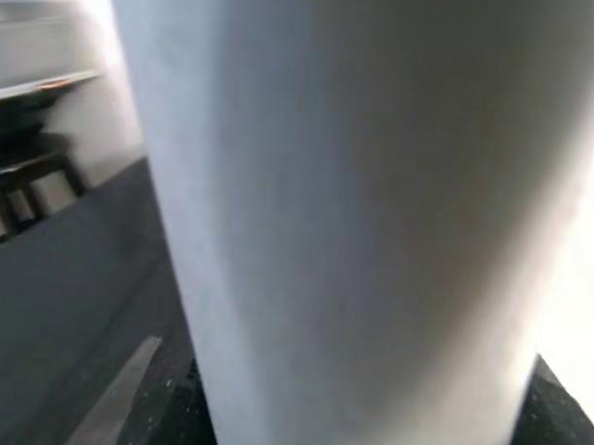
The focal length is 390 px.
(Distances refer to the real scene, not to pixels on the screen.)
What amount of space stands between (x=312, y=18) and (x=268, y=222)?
24mm

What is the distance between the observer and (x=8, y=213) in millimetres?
799

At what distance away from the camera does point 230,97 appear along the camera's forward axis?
0.04 meters

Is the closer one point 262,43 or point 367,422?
point 262,43

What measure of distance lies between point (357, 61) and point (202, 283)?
0.122 ft

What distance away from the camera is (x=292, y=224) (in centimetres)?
5.1

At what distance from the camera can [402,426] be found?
0.210ft

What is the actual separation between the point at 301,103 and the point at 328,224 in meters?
0.02

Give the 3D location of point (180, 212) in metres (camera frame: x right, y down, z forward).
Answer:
(-0.016, -0.001, 0.052)

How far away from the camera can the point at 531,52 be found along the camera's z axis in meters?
0.04

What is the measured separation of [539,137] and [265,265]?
3.8 centimetres

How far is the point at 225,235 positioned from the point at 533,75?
0.04 metres

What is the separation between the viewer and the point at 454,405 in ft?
0.21

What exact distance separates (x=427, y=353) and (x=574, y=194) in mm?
30

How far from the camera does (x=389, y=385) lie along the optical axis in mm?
60

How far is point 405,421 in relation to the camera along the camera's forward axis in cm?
6.4

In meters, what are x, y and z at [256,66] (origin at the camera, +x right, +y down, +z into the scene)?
(-0.004, -0.016, 0.041)

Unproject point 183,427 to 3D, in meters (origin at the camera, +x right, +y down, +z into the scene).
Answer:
(-0.018, 0.032, 0.061)

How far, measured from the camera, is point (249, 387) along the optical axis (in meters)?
0.06
